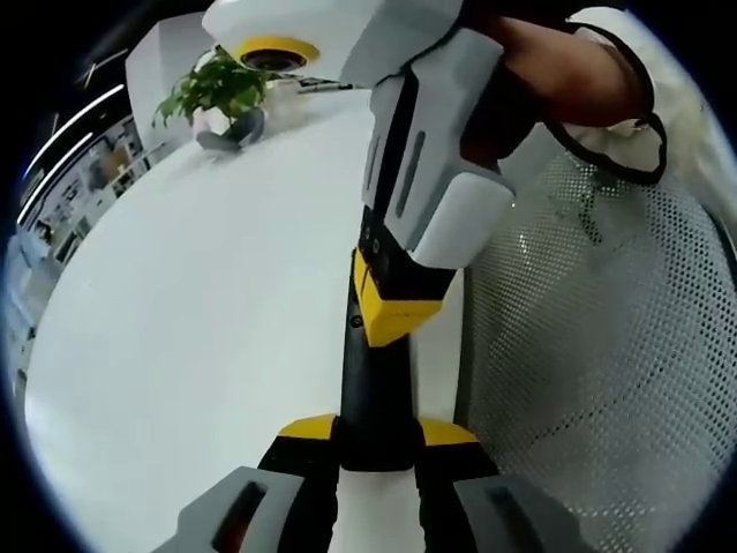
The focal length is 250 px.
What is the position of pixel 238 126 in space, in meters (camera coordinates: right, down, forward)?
(-0.328, -0.381, 0.461)

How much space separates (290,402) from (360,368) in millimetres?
50

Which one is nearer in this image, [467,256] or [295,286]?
[467,256]

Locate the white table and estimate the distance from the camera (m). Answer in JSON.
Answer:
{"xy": [194, 298], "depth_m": 0.182}

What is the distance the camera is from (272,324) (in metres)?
0.162

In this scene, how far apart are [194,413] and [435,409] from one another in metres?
0.162

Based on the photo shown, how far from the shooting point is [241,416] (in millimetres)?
119

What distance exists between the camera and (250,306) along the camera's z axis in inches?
6.82

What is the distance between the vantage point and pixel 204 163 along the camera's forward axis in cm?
44.3

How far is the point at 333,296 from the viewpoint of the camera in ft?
0.577

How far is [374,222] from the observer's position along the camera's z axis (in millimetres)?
96

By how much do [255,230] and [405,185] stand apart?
21.5 centimetres

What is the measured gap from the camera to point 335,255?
0.203 metres

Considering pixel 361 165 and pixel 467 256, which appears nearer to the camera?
pixel 467 256

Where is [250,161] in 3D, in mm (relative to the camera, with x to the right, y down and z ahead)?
(-222, -220, 384)

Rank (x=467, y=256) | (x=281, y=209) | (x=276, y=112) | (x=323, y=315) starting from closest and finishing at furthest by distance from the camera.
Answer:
(x=467, y=256), (x=323, y=315), (x=281, y=209), (x=276, y=112)

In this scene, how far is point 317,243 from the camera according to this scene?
21.5 cm

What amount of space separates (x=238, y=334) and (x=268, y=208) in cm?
16.2

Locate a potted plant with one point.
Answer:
(223, 98)

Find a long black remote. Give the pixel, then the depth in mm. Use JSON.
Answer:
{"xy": [374, 375], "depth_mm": 121}
